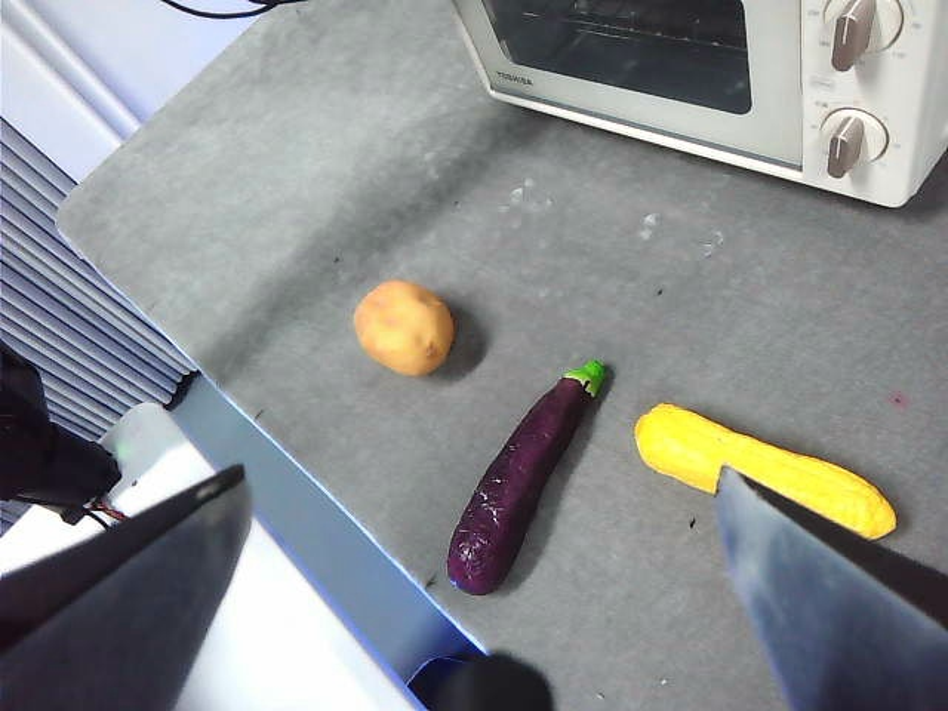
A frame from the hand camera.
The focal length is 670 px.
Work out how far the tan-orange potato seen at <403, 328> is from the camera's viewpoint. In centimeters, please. 45.7 cm
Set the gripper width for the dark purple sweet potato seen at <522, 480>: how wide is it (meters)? 0.034 m
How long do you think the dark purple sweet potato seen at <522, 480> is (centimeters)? 15.3 cm
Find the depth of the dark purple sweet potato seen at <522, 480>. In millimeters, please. 393 mm
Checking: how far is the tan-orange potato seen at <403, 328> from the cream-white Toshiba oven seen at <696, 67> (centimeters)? 25.2 cm
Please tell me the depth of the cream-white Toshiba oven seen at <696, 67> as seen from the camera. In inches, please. 16.7 in
